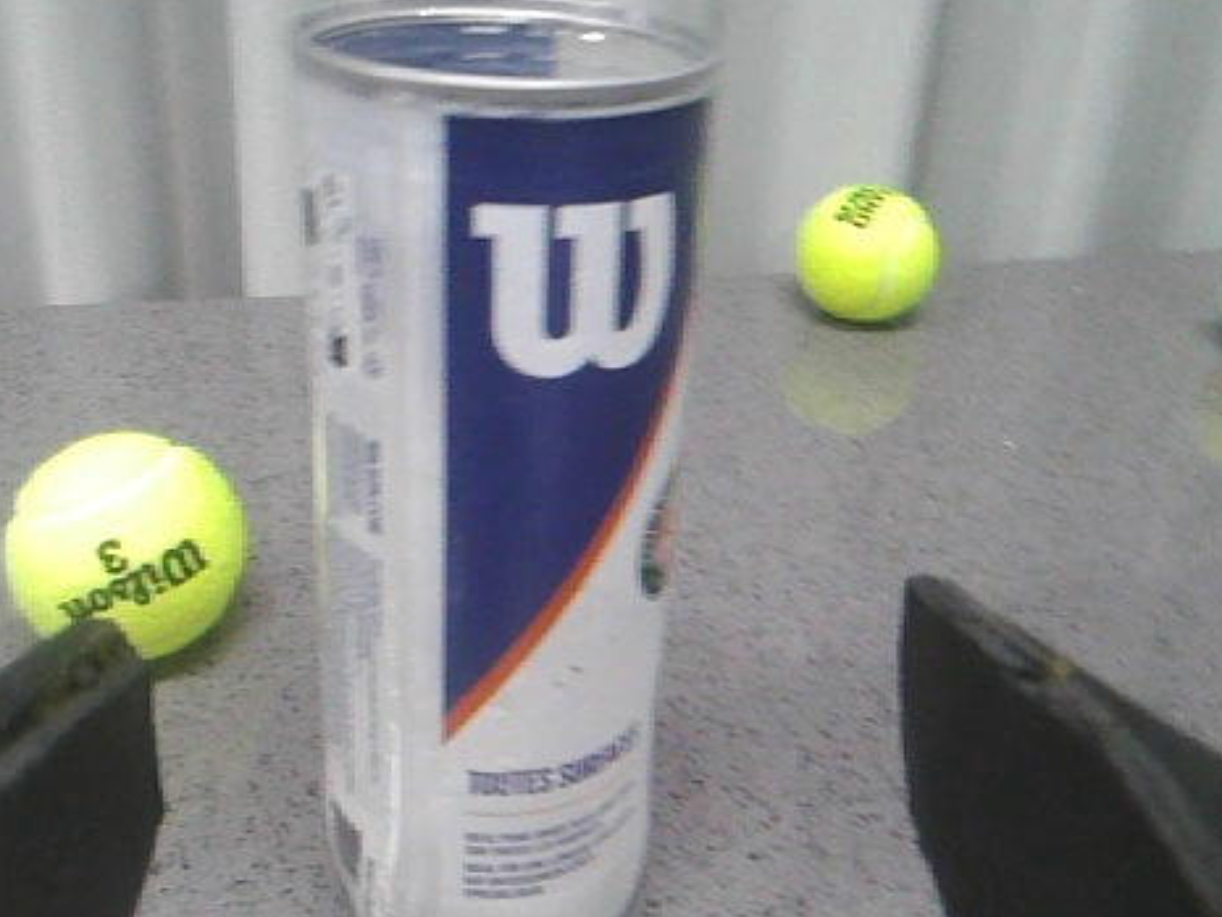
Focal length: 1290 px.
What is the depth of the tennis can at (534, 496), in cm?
24.9
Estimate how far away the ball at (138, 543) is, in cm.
35.2
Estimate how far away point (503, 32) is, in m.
0.231
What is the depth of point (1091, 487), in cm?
50.6
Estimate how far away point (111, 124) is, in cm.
59.1
